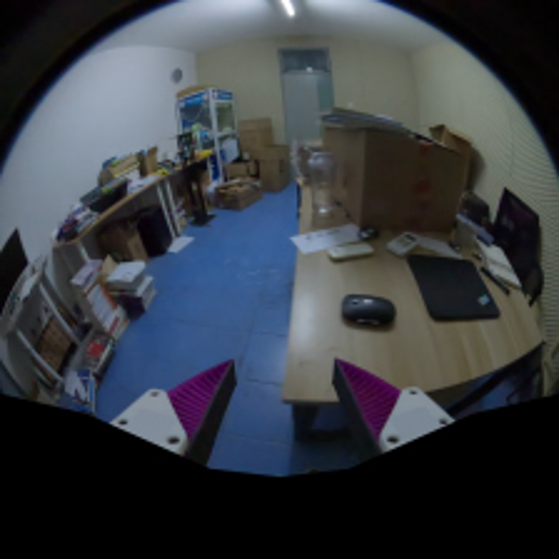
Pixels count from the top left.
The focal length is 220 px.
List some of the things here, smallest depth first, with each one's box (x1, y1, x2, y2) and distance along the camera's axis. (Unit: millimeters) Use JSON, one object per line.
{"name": "black computer mouse", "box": [342, 294, 397, 327], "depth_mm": 361}
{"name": "black mouse pad", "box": [407, 255, 499, 319], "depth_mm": 396}
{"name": "large cardboard box", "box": [322, 125, 464, 232], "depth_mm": 516}
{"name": "white calculator", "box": [387, 232, 419, 257], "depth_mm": 521}
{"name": "white paper sheet", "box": [414, 232, 462, 260], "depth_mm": 548}
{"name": "white paper sheet", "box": [292, 225, 359, 255], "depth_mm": 578}
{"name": "clear plastic jar", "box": [309, 152, 337, 215], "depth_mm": 589}
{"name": "stack of books", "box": [107, 262, 157, 314], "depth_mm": 1324}
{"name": "large cardboard box", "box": [97, 220, 150, 262], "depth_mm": 1578}
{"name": "white paper sheet", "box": [167, 237, 195, 252], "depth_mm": 2188}
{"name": "large cardboard box", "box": [215, 180, 262, 210], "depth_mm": 2585}
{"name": "large cardboard box", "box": [237, 117, 275, 160], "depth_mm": 2745}
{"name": "large cardboard box", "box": [255, 145, 289, 192], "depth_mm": 2929}

